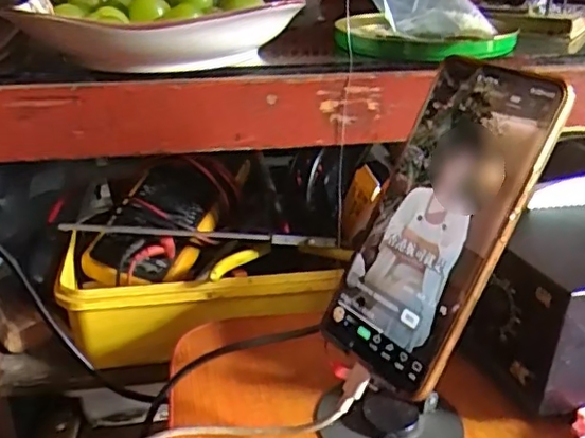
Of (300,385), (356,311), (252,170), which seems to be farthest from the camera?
(252,170)

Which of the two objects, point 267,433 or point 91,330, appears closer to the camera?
point 267,433

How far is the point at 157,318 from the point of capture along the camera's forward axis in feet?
1.618

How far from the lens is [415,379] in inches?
12.31

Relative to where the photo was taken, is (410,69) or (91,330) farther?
(91,330)

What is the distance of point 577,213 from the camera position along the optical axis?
1.558 feet

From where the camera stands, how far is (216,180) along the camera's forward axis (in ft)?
1.894

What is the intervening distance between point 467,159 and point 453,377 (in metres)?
0.163

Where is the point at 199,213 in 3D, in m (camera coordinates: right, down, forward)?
(-0.083, -0.005, 0.573)

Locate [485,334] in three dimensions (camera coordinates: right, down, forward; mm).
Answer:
(123, 74, 414)

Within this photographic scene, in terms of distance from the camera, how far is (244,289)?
49.8 cm

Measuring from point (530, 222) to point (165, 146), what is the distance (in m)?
0.262

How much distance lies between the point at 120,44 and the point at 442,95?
18.3 cm

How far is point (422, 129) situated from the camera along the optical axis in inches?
13.62

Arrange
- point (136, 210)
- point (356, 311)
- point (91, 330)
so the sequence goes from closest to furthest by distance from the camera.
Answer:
point (356, 311)
point (91, 330)
point (136, 210)

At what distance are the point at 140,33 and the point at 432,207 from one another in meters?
0.186

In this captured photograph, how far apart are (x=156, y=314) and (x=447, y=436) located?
0.232 metres

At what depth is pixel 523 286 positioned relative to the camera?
0.395m

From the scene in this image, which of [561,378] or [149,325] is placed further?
[149,325]

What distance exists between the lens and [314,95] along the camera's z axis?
42.9 centimetres

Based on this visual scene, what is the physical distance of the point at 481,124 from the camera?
12.75 inches

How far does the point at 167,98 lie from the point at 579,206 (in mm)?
301

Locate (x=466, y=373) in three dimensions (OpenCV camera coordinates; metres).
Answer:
(0.113, 0.100, 0.420)
